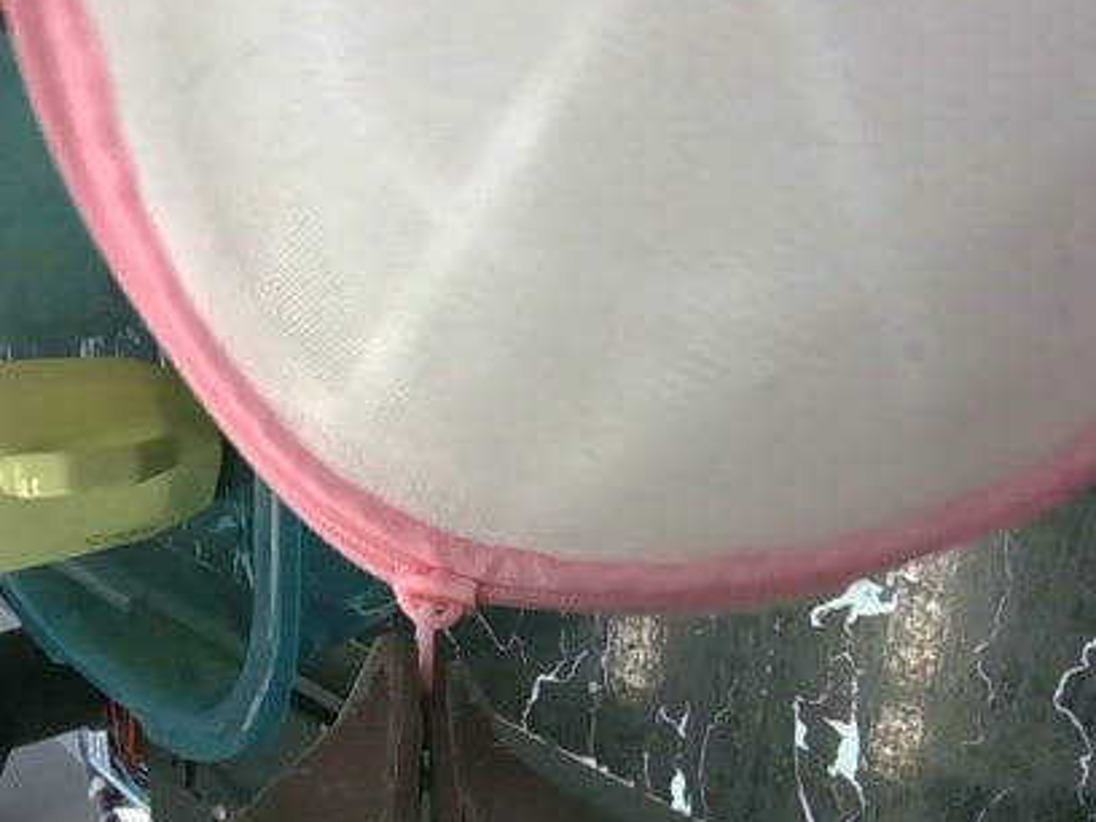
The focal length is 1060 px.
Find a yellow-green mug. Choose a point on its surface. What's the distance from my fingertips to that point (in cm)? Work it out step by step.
Where the fingertips would meet: at (428, 678), depth ≈ 14.9 cm
Yellow-green mug: at (38, 460), depth ≈ 35.6 cm
Forward = object depth − fingertip depth = 35.6 − 14.9 = 20.7 cm
Right of the fingertips ≈ -13.4 cm
Down from the fingertips ≈ -4.7 cm
Distance = √(forward² + right² + down²) = √(20.7² + (-13.4)² + (-4.7)²) = 25.1 cm
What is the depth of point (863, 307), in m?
0.107
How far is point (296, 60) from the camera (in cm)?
11.4
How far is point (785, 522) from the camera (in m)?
0.118
